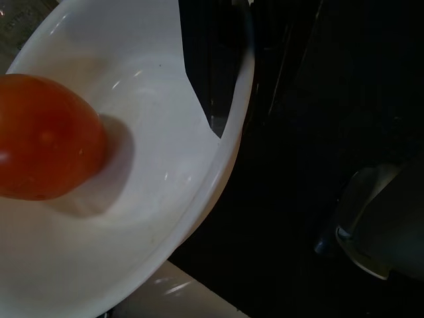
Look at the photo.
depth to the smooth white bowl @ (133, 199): 14.2 cm
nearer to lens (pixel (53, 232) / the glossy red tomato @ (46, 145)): the glossy red tomato @ (46, 145)
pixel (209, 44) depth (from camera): 6.5 cm
